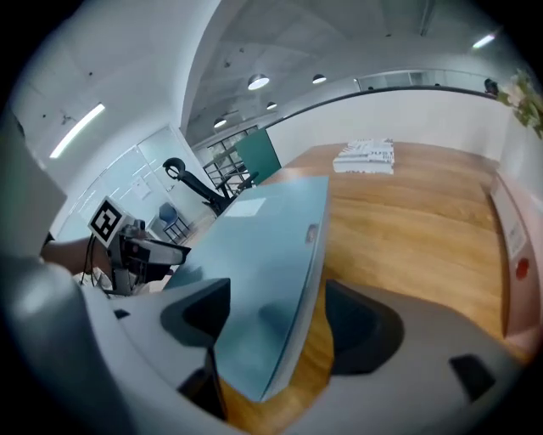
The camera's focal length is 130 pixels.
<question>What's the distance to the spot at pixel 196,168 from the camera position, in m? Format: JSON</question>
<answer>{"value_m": 2.813}</answer>
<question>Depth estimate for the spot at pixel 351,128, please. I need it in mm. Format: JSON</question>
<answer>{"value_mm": 499}</answer>
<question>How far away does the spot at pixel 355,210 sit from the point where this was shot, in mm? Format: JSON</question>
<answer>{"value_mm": 223}</answer>
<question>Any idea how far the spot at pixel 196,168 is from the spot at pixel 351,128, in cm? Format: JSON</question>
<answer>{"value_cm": 343.0}</answer>
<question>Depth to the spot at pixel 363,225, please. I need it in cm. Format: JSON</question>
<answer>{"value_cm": 19.2}</answer>
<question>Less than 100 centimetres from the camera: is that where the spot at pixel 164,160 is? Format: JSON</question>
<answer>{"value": false}</answer>
